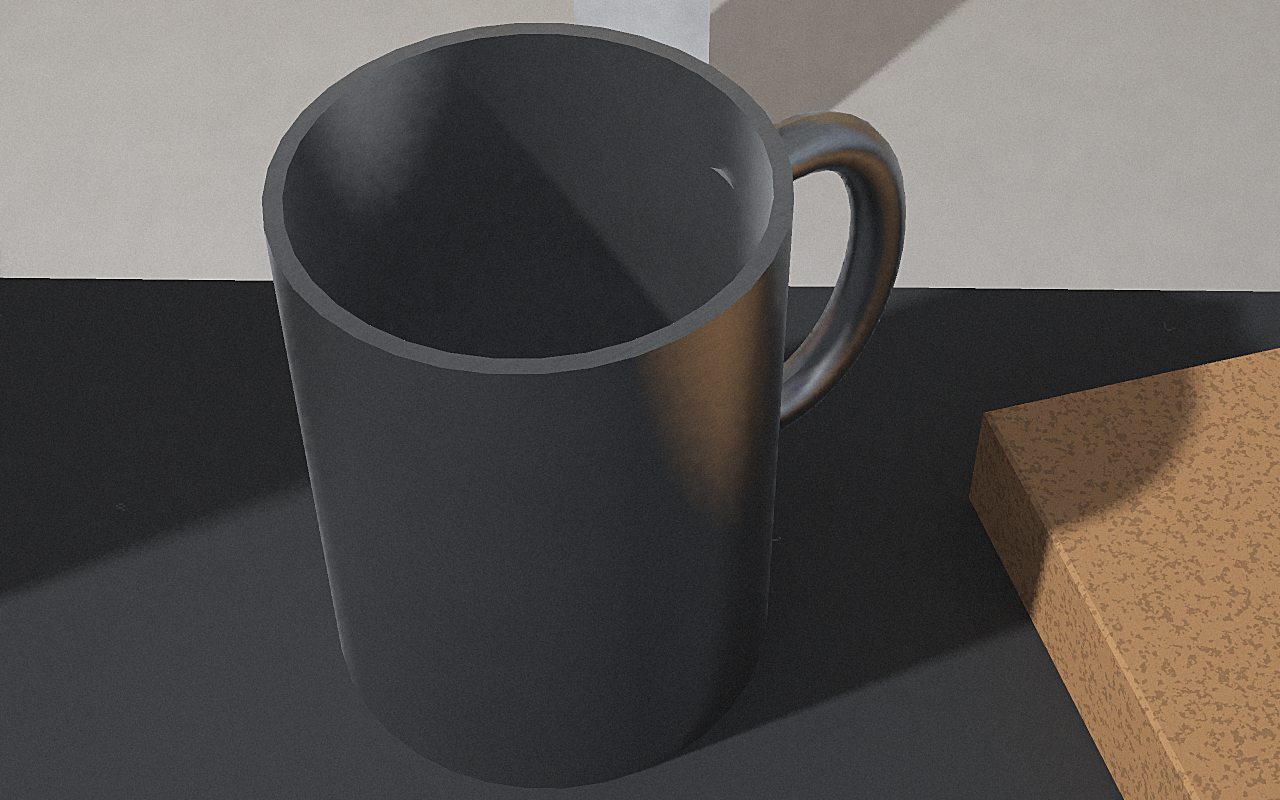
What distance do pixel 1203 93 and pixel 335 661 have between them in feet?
5.48

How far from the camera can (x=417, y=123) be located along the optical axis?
13.39 inches

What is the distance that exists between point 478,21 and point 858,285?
5.458 ft

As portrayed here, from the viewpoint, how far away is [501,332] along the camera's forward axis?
38.2 centimetres

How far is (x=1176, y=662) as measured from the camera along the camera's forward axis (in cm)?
34.3

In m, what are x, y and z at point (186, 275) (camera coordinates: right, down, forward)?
(-0.382, -0.105, 1.752)

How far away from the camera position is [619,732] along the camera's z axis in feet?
1.15

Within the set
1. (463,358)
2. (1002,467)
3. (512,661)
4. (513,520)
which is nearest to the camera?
(463,358)

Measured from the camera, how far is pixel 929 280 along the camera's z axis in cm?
174.3

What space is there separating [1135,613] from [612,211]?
112 millimetres

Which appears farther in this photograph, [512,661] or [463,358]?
[512,661]

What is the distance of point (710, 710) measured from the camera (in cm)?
36.1

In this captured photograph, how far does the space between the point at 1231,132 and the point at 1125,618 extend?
5.287 ft

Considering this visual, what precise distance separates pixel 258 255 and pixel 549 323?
1424 mm

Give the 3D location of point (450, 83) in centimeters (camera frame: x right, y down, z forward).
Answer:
(-3.1, -5.1, 33.8)

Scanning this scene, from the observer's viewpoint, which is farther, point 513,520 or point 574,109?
point 574,109

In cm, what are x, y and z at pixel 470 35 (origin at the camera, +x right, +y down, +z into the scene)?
(-2.7, -5.8, 33.4)

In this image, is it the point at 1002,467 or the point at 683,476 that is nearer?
the point at 683,476

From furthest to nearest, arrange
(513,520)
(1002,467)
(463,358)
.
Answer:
(1002,467), (513,520), (463,358)

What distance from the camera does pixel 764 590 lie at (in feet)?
1.19

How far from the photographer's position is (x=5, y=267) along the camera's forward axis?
1760 mm

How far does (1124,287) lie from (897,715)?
1422 millimetres

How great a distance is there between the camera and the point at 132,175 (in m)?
1.84
